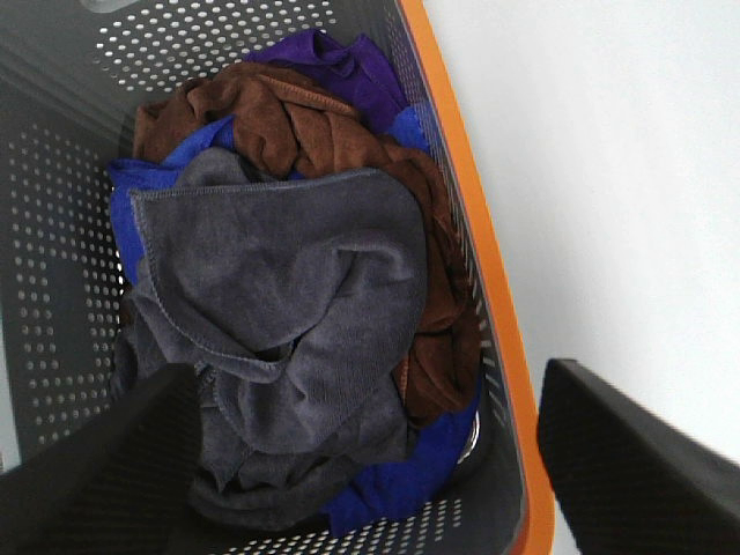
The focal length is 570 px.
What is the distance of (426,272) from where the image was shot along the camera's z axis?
0.331 meters

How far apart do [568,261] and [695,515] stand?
368 millimetres

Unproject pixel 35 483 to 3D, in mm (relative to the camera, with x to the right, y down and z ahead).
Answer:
(-43, 30, 74)

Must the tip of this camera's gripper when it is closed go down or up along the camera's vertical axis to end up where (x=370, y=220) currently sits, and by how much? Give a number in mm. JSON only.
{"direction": "up", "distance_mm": 51}

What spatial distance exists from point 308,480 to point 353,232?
6.28 inches

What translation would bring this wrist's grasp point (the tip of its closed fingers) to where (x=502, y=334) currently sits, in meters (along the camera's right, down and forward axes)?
(0.055, 0.002, 0.112)

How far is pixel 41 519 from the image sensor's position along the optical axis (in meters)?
0.065

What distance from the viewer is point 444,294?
35.2 cm

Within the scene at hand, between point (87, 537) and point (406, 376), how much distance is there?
0.279 metres

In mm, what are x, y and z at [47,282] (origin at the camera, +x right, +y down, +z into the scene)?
(-199, 19, 358)

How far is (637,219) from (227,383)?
0.309m

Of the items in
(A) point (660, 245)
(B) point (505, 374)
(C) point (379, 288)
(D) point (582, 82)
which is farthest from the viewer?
(D) point (582, 82)

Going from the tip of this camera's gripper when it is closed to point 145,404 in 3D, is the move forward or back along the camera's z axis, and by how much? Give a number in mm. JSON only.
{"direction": "back", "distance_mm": 24}

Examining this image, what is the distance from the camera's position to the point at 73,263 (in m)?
0.385

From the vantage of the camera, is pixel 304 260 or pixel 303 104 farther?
pixel 303 104

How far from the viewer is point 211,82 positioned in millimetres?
410

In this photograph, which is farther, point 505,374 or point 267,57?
point 267,57

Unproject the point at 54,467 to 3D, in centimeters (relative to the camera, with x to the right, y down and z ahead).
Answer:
(-4.3, 2.9, 7.8)

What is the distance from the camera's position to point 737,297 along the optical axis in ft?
1.298

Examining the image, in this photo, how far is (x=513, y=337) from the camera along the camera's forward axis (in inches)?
9.16

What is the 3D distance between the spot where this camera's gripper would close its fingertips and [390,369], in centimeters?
21.8

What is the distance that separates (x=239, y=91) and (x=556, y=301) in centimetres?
27.2

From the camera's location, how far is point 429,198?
1.198 feet

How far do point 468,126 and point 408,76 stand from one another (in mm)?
122

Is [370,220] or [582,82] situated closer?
[370,220]

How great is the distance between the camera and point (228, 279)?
372 millimetres

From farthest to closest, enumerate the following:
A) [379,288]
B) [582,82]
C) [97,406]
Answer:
1. [582,82]
2. [97,406]
3. [379,288]
